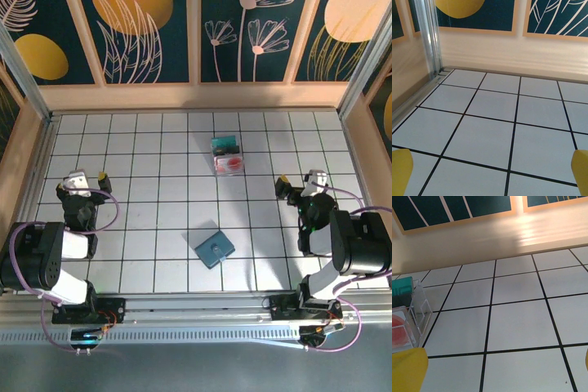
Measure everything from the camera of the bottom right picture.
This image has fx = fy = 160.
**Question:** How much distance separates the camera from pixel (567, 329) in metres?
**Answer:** 0.217 metres or so.

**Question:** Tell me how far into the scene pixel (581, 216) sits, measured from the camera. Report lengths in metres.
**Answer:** That's 0.410 metres.

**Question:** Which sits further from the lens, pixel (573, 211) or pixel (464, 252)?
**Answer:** Pixel (464, 252).

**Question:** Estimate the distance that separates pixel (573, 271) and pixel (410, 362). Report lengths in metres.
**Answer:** The distance is about 0.338 metres.

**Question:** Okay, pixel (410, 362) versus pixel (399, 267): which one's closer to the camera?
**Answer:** pixel (410, 362)

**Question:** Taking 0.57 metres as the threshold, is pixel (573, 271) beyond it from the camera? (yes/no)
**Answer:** no

